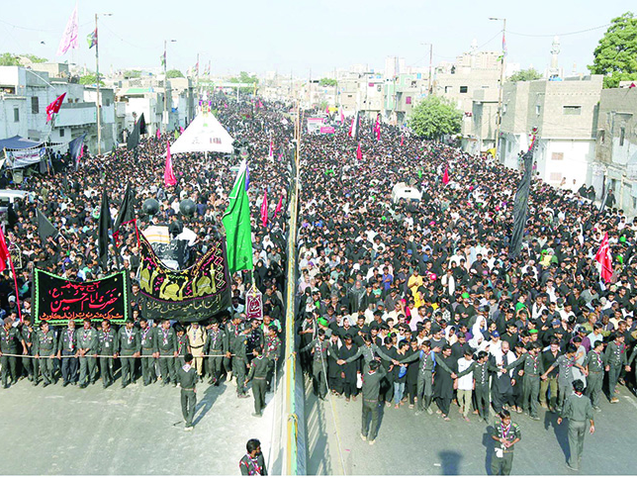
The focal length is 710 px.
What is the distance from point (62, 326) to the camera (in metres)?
10.2

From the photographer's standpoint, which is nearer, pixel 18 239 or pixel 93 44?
pixel 18 239

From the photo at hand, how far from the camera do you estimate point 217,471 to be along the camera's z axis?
26.0 feet

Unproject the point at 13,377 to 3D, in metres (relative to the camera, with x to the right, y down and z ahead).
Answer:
(-4.49, 2.04, 10.23)

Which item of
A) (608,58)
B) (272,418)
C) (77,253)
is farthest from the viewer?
(608,58)

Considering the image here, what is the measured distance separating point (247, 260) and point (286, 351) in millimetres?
2620

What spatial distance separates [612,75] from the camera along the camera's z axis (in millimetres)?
42869

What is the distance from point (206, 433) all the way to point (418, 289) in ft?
16.9

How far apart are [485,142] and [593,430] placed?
141 ft

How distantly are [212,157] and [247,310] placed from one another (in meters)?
28.3

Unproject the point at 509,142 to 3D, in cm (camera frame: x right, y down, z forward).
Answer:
(1153, -585, 4315)

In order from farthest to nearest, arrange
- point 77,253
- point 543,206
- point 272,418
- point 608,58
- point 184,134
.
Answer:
point 608,58 > point 184,134 > point 543,206 > point 77,253 > point 272,418

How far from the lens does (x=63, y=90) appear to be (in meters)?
40.0

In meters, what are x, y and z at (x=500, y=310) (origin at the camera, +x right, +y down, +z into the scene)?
(2.88, 1.13, 11.30)

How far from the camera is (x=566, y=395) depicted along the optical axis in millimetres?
9244

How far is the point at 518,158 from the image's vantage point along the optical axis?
129 ft

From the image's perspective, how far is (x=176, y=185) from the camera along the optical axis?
83.7 ft

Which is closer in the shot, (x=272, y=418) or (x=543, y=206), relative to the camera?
(x=272, y=418)

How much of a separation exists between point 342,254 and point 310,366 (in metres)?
4.74

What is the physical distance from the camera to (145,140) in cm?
4934

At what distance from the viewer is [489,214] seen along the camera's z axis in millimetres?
21643

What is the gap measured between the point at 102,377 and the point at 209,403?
1.72 meters

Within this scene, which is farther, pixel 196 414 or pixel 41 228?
pixel 41 228
